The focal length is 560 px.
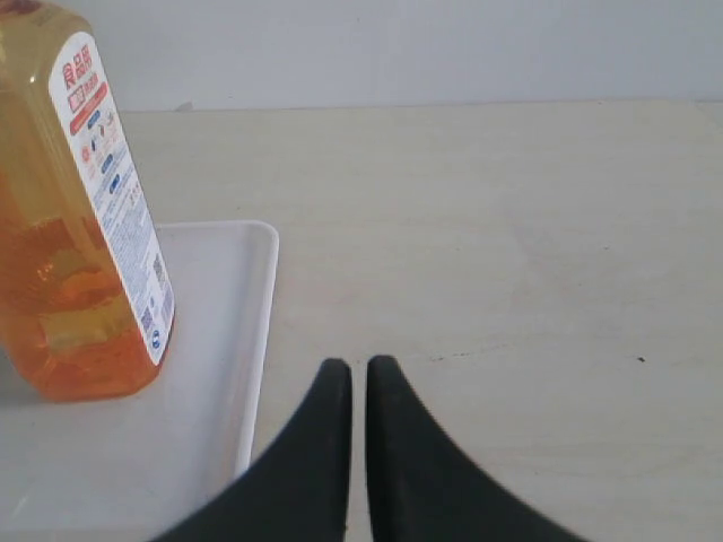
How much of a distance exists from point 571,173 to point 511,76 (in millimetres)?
173

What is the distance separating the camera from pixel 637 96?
65.3cm

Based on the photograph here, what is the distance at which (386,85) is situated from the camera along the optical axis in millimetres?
650

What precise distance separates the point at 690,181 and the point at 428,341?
0.317 meters

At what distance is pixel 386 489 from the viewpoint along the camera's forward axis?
74 millimetres

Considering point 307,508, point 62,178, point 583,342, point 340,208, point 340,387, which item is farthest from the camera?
point 340,208

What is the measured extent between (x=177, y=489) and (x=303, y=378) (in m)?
0.089

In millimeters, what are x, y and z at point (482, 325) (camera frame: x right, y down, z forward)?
(80, 51, 365)

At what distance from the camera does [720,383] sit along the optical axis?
1.057 feet

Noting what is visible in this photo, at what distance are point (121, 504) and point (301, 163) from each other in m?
0.360

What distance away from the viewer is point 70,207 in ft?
0.803

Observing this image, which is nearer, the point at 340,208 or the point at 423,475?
the point at 423,475

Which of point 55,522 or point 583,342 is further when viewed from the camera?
point 583,342

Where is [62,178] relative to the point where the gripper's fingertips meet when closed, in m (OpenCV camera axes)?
(-0.124, -0.061, 0.114)

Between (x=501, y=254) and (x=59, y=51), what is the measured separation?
1.041 ft

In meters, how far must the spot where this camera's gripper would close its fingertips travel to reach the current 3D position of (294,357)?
0.234

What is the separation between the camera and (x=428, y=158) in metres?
0.561

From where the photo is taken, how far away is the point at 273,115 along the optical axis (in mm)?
662

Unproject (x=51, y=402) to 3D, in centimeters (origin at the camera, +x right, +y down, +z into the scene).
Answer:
(-17.8, 8.9, 32.4)

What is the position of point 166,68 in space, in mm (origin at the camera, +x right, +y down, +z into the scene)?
(-224, -208, 648)

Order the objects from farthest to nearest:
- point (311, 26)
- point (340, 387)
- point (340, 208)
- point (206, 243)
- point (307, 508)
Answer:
point (311, 26)
point (340, 208)
point (206, 243)
point (340, 387)
point (307, 508)

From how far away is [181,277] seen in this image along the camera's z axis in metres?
0.414

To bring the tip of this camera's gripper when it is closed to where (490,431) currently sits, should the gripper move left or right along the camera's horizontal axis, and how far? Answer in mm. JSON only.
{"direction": "right", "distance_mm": 71}

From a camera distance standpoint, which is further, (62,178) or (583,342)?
(583,342)

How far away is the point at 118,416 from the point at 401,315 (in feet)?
0.595

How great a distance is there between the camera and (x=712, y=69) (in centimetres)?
63.1

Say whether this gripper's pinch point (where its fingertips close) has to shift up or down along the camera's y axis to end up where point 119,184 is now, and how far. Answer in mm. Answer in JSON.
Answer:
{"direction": "up", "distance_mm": 63}
